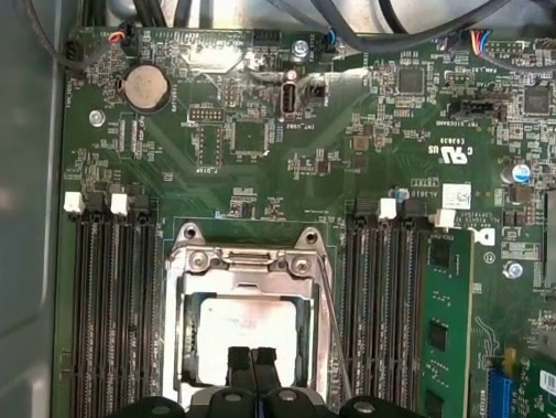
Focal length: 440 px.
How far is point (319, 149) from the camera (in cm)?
20.3
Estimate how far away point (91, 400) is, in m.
0.202
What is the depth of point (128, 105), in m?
0.205
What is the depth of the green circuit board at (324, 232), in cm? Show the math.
Physical size ≈ 22.4 cm
Opposite edges: (59, 231), (544, 234)
Size in the image = sqrt((544 - 59)^2 + (234 - 231)^2) = 485 px
Depth = focal length * physical size / size in the image = 440 * 22.4 / 485 = 20.3 cm
